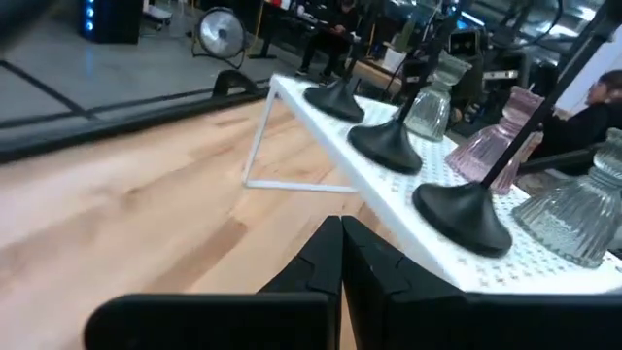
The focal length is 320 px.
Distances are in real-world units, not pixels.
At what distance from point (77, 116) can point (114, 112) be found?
214mm

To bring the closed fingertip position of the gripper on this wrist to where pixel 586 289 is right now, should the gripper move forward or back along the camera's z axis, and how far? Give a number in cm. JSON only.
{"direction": "forward", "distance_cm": 9.4}

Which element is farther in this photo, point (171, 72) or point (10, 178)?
point (171, 72)

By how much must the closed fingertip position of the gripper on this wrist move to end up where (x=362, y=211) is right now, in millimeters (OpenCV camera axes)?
(65, 32, 377)

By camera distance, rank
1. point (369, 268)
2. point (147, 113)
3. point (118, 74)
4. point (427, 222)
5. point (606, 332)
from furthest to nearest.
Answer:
point (118, 74) > point (147, 113) > point (427, 222) > point (369, 268) > point (606, 332)

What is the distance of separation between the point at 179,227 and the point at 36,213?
11.9cm

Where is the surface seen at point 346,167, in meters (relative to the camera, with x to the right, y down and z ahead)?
(0.025, -0.008, 0.235)

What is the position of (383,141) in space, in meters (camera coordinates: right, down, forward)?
(0.056, -0.029, 0.250)

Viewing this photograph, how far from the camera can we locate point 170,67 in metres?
3.027

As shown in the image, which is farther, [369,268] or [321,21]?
[321,21]

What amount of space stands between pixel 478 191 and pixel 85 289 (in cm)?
29.5

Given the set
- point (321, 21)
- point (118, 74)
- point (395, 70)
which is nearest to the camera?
point (395, 70)

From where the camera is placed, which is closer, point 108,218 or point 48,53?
point 108,218

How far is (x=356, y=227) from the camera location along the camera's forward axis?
92 millimetres

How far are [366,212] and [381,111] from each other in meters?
0.160

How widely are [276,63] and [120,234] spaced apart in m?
4.529

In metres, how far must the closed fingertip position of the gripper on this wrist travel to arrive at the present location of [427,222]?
0.108

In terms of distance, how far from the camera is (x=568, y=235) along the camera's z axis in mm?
231

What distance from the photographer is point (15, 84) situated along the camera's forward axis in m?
1.893

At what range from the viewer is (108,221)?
0.298 m

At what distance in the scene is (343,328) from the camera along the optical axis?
11.87 inches

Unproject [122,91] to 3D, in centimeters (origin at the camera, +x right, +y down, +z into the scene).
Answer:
(-140.5, -63.6, 230.3)

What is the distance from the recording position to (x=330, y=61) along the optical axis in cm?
447.2

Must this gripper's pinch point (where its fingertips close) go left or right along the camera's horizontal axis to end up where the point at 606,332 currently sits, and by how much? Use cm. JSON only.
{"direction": "right", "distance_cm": 2.4}

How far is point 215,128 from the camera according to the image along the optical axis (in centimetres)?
53.5

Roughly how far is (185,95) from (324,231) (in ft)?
9.389

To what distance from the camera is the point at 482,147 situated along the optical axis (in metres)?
0.306
